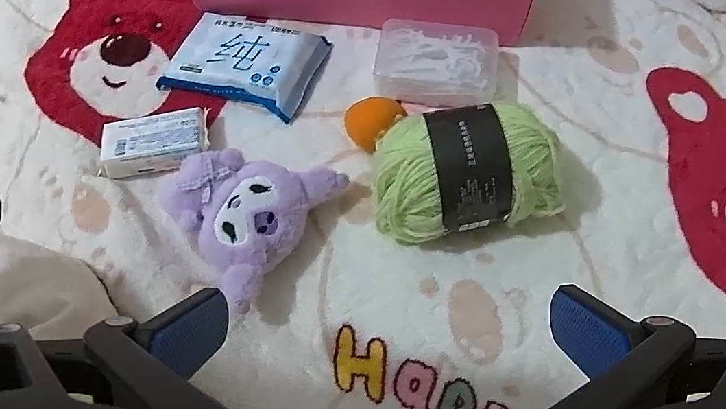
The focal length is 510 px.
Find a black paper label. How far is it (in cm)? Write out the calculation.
Position in the image: (468, 136)
Endpoints: (462, 108), (482, 226)
Apparent size = sqrt((482 - 462)^2 + (226 - 108)^2) = 120 px
Actual size ≈ 7.0 cm
Depth = focal length * actual size / apparent size = 510 * 7.0 / 120 = 29.8 cm
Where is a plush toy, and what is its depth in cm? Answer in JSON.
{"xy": [244, 213], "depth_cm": 28.1}
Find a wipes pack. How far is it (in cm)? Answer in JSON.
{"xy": [236, 58], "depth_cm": 37.0}
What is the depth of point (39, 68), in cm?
38.3
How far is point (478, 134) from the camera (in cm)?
28.5
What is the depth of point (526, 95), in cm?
38.4
